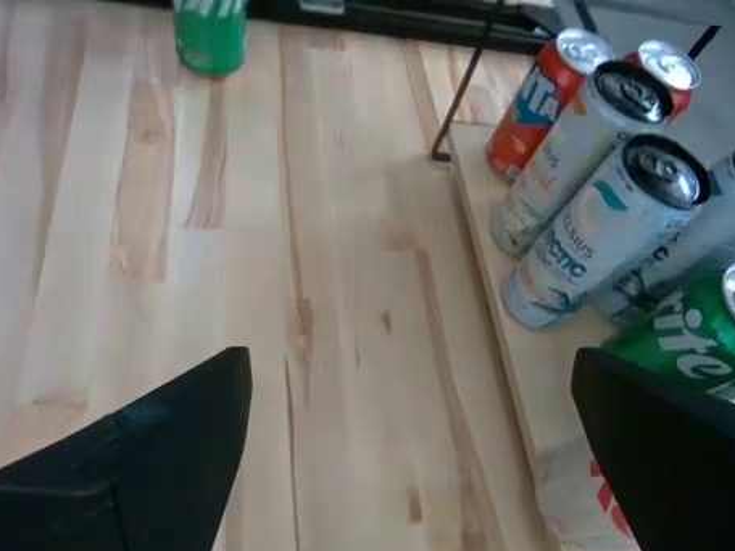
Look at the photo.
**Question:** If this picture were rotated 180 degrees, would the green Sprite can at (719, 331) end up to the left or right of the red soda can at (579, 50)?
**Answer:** left

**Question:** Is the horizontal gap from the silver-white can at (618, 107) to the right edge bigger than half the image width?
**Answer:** no

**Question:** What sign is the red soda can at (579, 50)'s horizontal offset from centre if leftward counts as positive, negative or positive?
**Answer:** negative

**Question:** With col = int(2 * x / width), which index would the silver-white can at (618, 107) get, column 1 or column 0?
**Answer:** column 1

